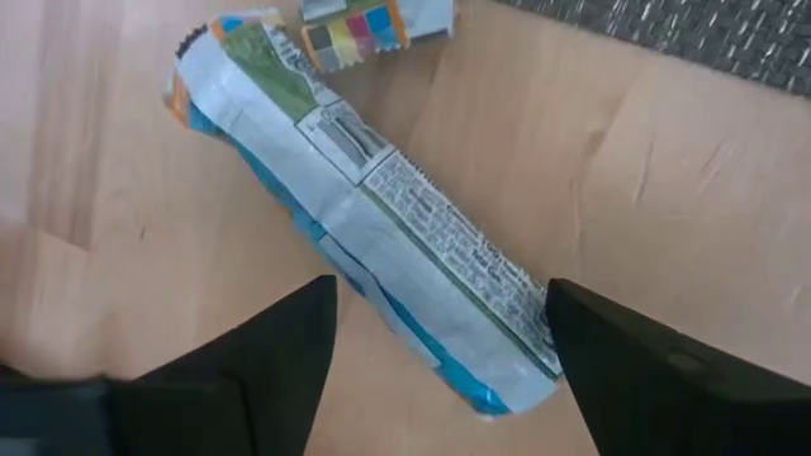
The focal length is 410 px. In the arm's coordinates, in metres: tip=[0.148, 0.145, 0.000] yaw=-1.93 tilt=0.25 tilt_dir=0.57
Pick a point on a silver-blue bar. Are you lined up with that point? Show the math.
Silver-blue bar: at (368, 217)
Spot straight below the gripper: (444, 293)
Offset right in the image ~ -0.017 m
Offset up in the image ~ 0.022 m
Image right, in the arm's axes = (cos(yaw), sin(yaw)) = (cos(-1.93), sin(-1.93)) = (-0.352, -0.936)
Image up, in the arm's axes = (-sin(yaw), cos(yaw)) = (0.936, -0.352)
Move = offset right * image right + offset up * image up = -0.017 * (-0.352, -0.936) + 0.022 * (0.936, -0.352) = (0.027, 0.008) m
Goal = tip + move = (0.148, 0.145) + (0.027, 0.008) = (0.175, 0.153) m
Length of the move = sqrt(0.027**2 + 0.008**2) = 0.028 m
Lined up (within 0.02 m)? 0.028 >= 0.02, so no
